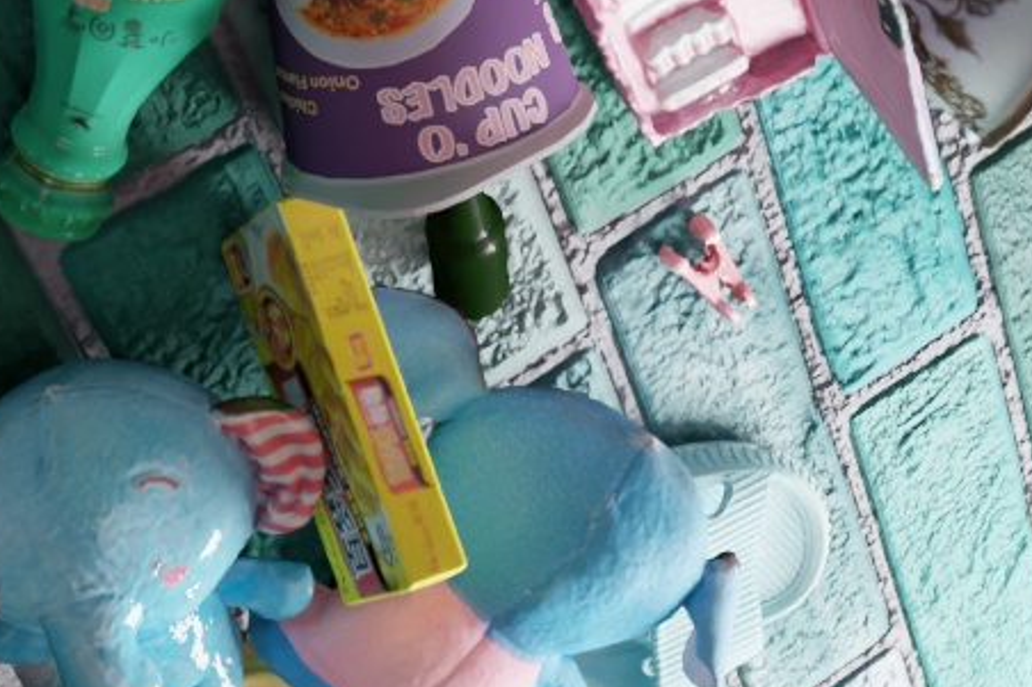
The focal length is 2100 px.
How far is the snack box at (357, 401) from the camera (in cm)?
79.6
